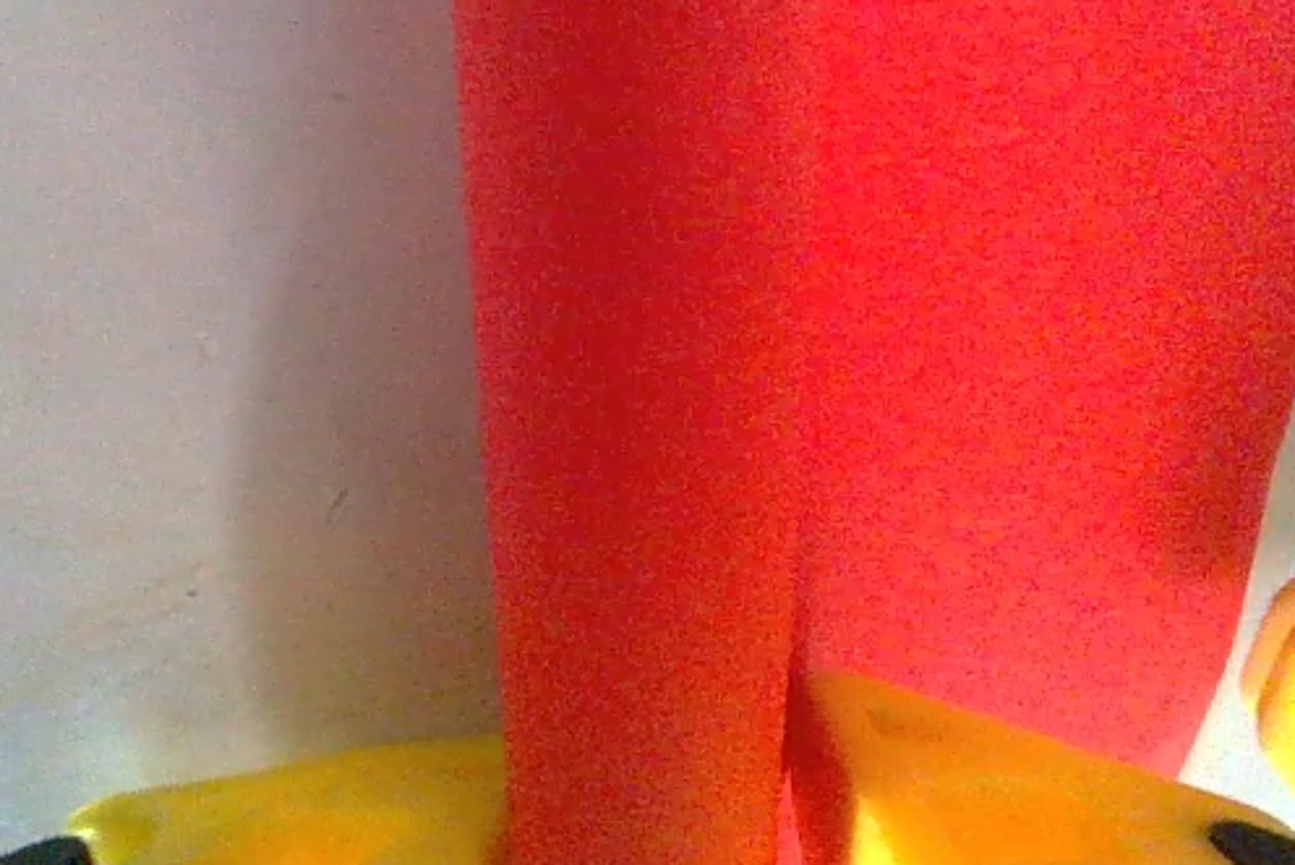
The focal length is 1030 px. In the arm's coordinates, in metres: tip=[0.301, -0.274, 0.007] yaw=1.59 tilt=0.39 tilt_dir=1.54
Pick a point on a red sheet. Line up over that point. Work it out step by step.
Red sheet: pixel (962, 189)
Spot straight below the gripper: (639, 725)
Error right in the image ≈ 0.029 m
Error up in the image ≈ 0.046 m
Image right, in the arm's axes = (cos(yaw), sin(yaw)) = (cos(1.59), sin(1.59)) = (-0.019, 1.000)
Image up, in the arm's axes = (-sin(yaw), cos(yaw)) = (-1.000, -0.019)
Move = error right × image right + error up × image up = 0.029 × (-0.019, 1.000) + 0.046 × (-1.000, -0.019) = (-0.047, 0.028) m
New position = tip + move = (0.301, -0.274) + (-0.047, 0.028) = (0.254, -0.246) m
Distance to move = √((-0.047)² + 0.028²) = 0.055 m
Lined up before the move (within 0.02 m)? 0.055 ≥ 0.02, so no
